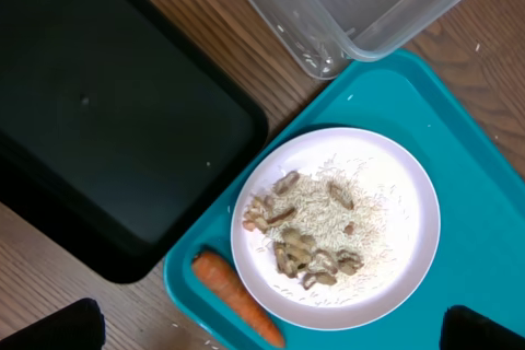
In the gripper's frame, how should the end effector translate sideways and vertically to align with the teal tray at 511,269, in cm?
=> Right: 24.1cm and down: 15.3cm.
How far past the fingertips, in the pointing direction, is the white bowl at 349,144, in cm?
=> Approx. 22.6cm.
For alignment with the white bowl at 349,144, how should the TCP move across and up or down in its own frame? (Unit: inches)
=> Right: 2.6in and down: 1.0in.
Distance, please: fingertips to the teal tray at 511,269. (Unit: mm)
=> Approx. 357mm.
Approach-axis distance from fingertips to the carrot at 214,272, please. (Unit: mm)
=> Approx. 175mm.
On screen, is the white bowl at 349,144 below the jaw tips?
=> No.
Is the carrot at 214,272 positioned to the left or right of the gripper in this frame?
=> Left.
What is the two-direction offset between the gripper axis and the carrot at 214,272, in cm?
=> Left: 5.0cm and down: 12.4cm.
